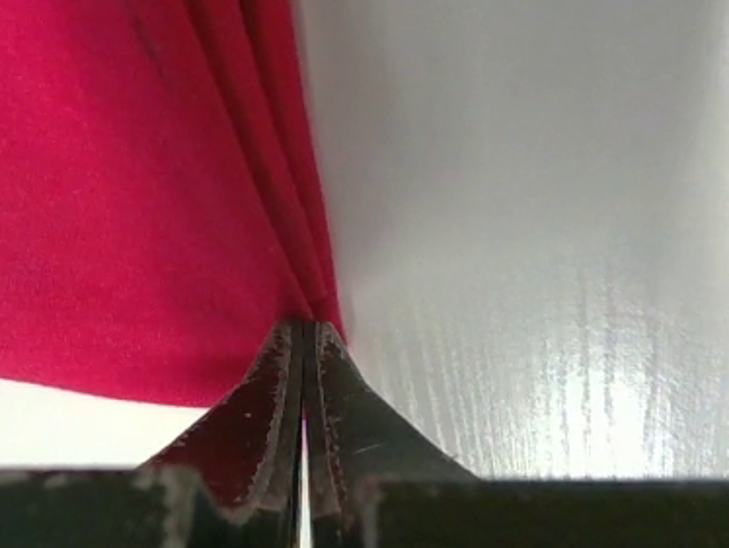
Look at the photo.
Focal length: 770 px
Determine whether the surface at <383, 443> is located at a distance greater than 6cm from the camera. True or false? True
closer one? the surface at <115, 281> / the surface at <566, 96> surface at <566, 96>
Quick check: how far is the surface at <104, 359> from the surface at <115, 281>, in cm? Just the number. 2.6
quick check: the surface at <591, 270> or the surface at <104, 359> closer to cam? surface at <591, 270>
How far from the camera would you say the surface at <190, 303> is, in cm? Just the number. 17.0
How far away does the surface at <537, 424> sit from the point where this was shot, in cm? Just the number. 17.7
